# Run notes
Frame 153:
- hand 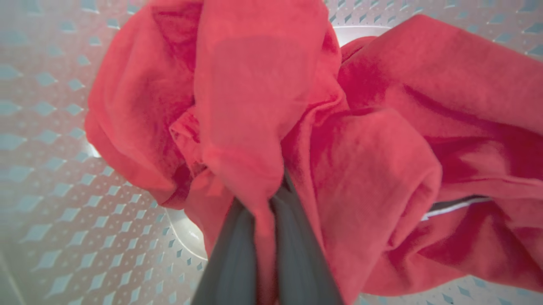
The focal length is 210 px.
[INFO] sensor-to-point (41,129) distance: 86 millimeters
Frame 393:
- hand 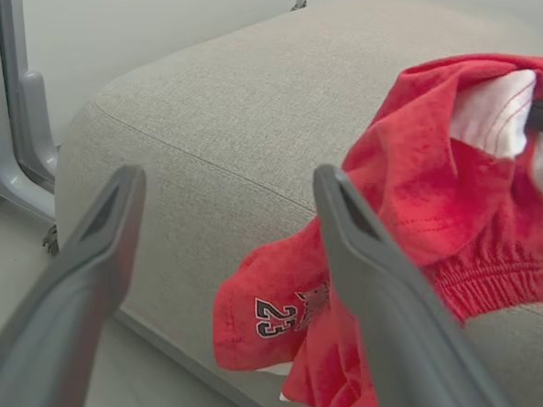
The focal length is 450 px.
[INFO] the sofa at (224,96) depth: 449 millimeters
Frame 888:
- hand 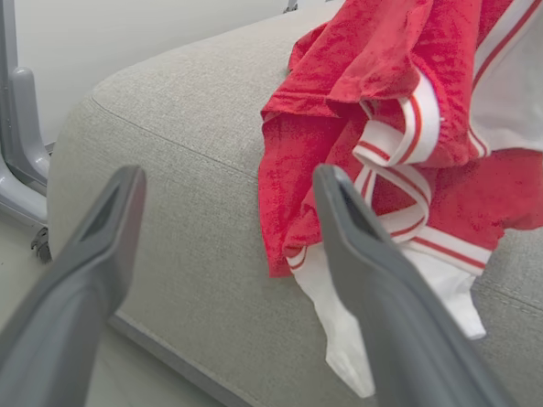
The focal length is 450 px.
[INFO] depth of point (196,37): 1060 millimeters
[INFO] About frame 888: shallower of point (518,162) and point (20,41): Point (518,162)
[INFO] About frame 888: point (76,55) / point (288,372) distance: 636 millimeters
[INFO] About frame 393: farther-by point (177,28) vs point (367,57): 391 millimeters
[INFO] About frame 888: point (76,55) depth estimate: 741 millimeters
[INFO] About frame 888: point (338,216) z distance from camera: 87 millimeters
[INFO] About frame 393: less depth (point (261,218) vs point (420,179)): Point (420,179)
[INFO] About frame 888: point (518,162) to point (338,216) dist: 233 millimeters
